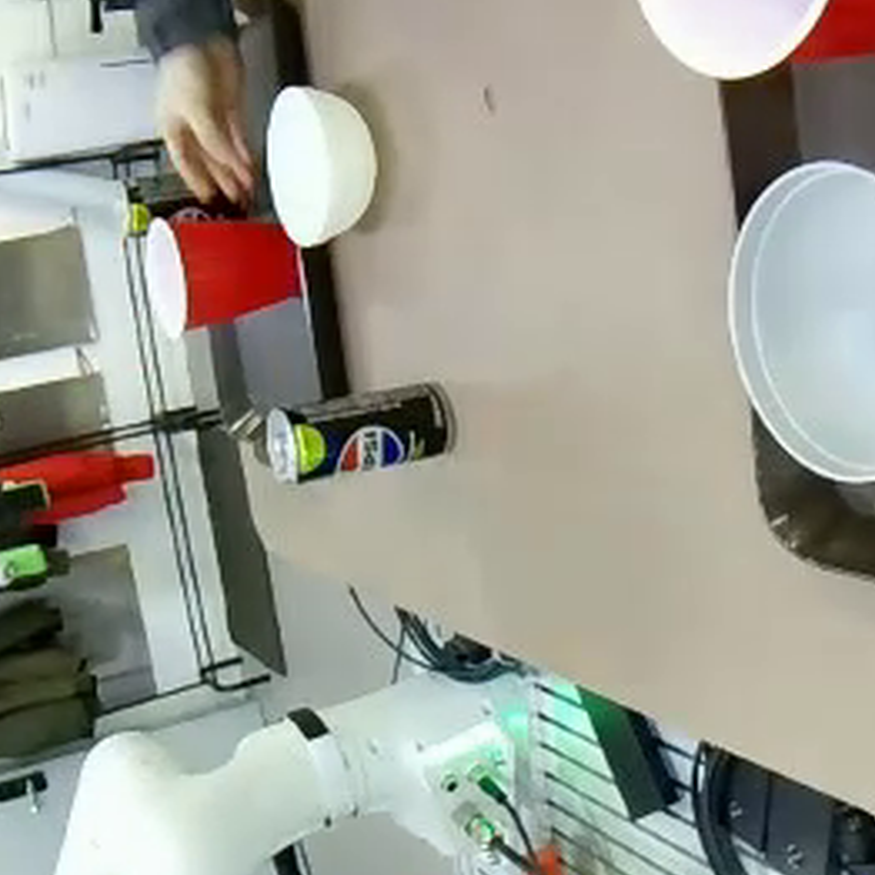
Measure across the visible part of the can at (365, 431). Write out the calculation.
True size: about 12.5 cm
Endpoints: (269, 449), (450, 417)
Apparent size = sqrt((450 - 269)^2 + (449 - 417)^2) = 184 px
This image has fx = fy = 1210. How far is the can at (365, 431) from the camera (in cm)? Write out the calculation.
Distance from the camera = focal length * true size / apparent size = 1210 * 12.5 / 184 = 82.2 cm
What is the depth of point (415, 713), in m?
1.14
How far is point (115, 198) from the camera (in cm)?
395.0
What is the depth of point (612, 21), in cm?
54.7
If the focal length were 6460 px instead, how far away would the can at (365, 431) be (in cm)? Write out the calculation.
Distance from the camera = focal length * true size / apparent size = 6460 * 12.5 / 184 = 438.9 cm
